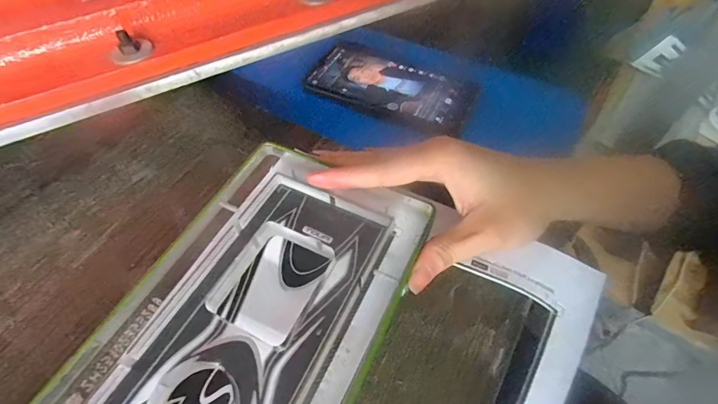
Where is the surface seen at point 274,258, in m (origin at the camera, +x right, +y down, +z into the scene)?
(-0.055, 0.037, 0.234)

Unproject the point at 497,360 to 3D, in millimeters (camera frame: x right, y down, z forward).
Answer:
(76, 87, 198)

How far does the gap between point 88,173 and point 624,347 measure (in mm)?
1079

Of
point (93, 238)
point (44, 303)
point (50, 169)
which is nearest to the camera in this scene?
point (44, 303)

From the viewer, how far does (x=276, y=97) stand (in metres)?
0.338

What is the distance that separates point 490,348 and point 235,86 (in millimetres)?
301

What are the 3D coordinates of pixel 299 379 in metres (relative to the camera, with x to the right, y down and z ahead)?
(-0.031, 0.092, 0.188)

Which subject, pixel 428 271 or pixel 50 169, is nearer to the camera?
pixel 428 271

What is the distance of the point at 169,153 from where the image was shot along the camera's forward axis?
0.292 m

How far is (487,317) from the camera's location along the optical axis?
0.693ft

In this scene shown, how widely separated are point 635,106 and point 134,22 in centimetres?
100.3

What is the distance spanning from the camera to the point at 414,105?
333 millimetres

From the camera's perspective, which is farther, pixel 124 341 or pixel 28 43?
pixel 28 43

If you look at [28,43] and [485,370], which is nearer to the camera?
[485,370]

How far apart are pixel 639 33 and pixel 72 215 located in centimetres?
136.1

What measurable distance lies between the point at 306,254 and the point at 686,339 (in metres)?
0.592

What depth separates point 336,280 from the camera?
21.6cm

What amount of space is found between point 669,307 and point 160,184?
68.5 centimetres

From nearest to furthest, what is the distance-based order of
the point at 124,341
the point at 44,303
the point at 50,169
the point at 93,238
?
the point at 124,341, the point at 44,303, the point at 93,238, the point at 50,169

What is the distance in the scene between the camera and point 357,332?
20.2 centimetres

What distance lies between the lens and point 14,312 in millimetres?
221

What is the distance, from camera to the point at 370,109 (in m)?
0.335

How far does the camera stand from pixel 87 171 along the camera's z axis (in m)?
0.284
